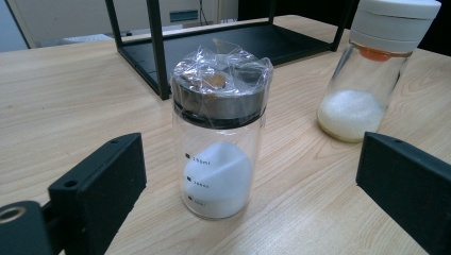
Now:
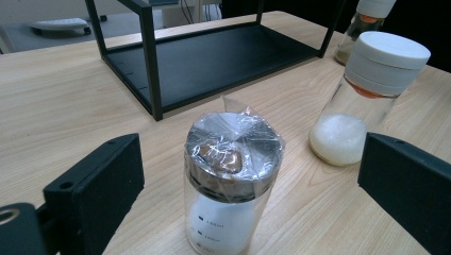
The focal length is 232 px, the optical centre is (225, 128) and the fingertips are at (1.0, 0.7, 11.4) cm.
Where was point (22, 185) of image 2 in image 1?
[30, 147]
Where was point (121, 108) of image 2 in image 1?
[130, 90]
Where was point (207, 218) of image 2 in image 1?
[194, 154]
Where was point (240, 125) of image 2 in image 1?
[229, 60]
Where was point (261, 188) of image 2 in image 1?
[246, 114]
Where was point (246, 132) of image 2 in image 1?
[234, 64]
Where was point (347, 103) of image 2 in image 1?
[356, 73]
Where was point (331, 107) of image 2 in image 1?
[339, 80]
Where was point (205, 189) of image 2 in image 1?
[188, 113]
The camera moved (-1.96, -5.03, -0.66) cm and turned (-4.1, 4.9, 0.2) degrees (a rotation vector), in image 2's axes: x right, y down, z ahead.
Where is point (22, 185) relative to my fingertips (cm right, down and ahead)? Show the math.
Match in image 1: (30, 147)
Lens distortion: small
Without the rotation = (30, 147) rotated by (4.1, -4.9, -0.2) degrees = (-6, 132)
Parallax in y = 132 - 185 = -53 px
Pixels from centre = 132 - 128 = 4 px
Depth = (focal length × move down - pixels from centre × move ahead) / parallax = (232 × (-5.03) - 4 × (-0.66)) / (-53) = (-1166.96 - (-2.64)) / (-53) = -1164.32 / (-53) = 22.0 cm
Right of the camera ≈ -19.4 cm
Down from the camera ≈ 5.5 cm
From the fingertips = (right, down, depth) - fingertips = (-19.4, 5.5, 22.0) - (1.0, 0.7, 11.4) = (-20.4, 4.8, 10.6) cm
Would the fingertips close on that exact spot? no
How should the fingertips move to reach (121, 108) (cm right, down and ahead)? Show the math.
Match in image 1: (130, 90)
Lens distortion: small
Without the rotation = (130, 90) rotated by (4.1, -4.9, -0.2) degrees = (104, 71)
Parallax in y = 71 - 108 = -37 px
Pixels from centre = 71 - 128 = -57 px
Depth = (focal length × move down - pixels from centre × move ahead) / parallax = (232 × (-5.03) - (-57) × (-0.66)) / (-37) = (-1166.96 - 37.62) / (-37) = -1204.58 / (-37) = 32.6 cm
Right of the camera = (x - centre x) × depth / focal length = (121 - 225) × 32.6 / 232 = -14.6 cm
Down from the camera = (y - centre y) × depth / focal length = (108 - 128) × 32.6 / 232 = -2.8 cm
From the fingertips = (right, down, depth) - fingertips = (-14.6, -2.8, 32.6) - (1.0, 0.7, 11.4) = (-15.6, -3.5, 21.2) cm
Would the fingertips close on that exact spot? no
